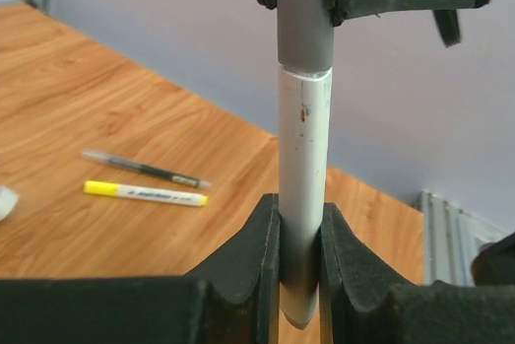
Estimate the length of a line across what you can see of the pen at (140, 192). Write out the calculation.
Actual size ≈ 12.3 cm
Edges: (83, 186), (207, 201)
Size in the image = √((207 - 83)² + (201 - 186)²) = 125 px
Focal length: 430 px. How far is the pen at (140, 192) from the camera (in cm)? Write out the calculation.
Depth = focal length × actual size / size in the image = 430 × 12.3 / 125 = 42.3 cm
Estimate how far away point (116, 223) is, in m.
0.403
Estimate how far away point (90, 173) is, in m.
0.437
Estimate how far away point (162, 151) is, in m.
0.514
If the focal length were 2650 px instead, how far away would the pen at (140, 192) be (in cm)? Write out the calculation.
Depth = focal length × actual size / size in the image = 2650 × 12.3 / 125 = 260.8 cm
